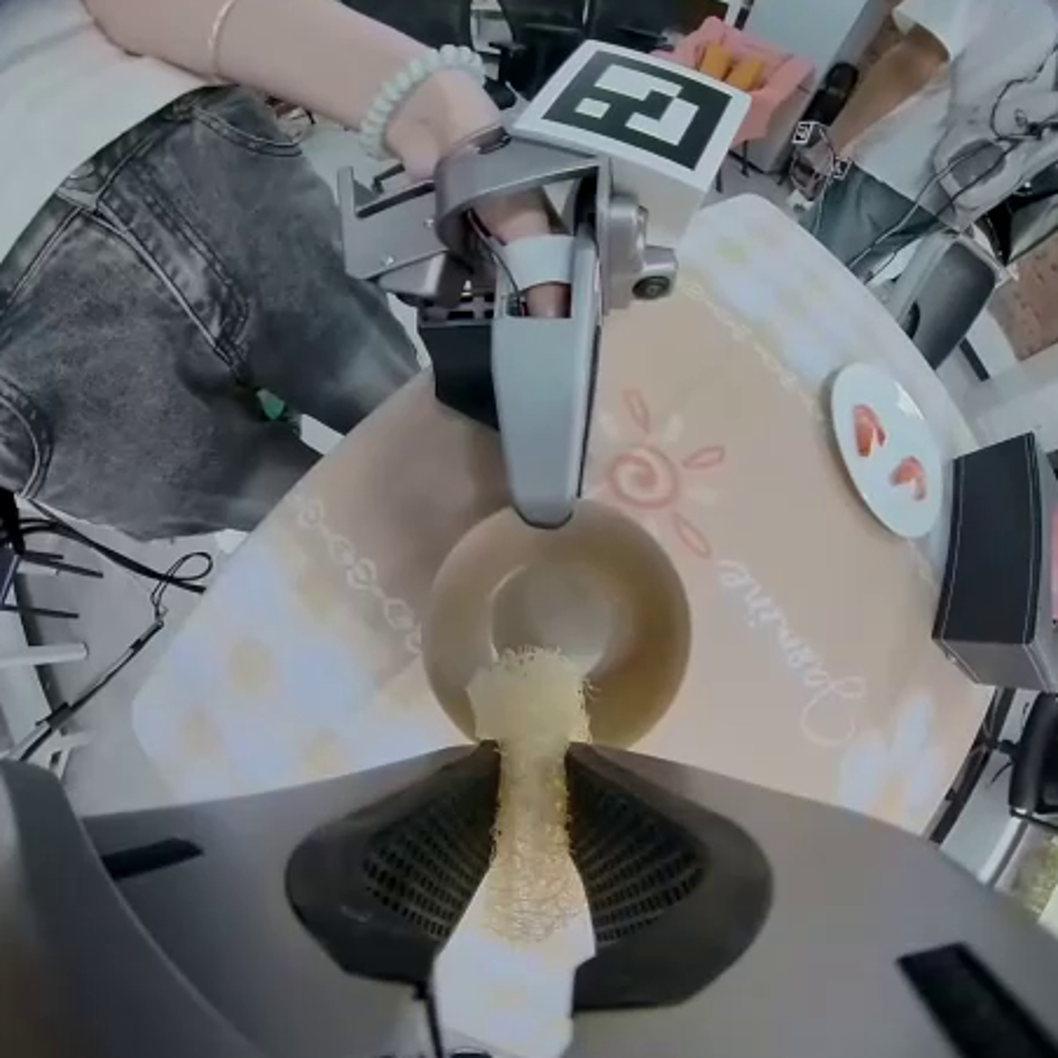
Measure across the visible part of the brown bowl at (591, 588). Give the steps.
Real size ~ 12.2 cm
Edges: (427, 612), (689, 629)
Apparent size = sqrt((689 - 427)**2 + (629 - 612)**2) = 263 px
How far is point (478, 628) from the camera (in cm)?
18.8
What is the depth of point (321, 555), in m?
0.200
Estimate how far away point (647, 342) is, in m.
0.219
